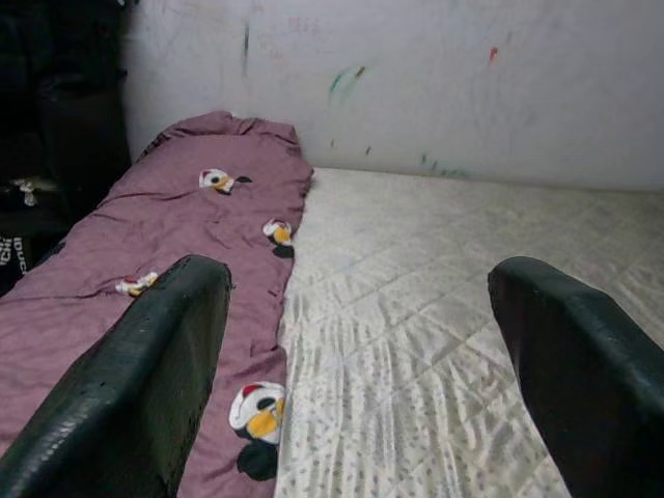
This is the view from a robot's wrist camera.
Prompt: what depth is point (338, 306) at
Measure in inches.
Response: 29.8

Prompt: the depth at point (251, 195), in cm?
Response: 105.3

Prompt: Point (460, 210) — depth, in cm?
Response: 115.0

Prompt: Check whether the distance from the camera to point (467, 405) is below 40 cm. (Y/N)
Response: N

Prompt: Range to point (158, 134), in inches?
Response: 52.1

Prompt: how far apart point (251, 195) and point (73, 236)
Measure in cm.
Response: 39.4

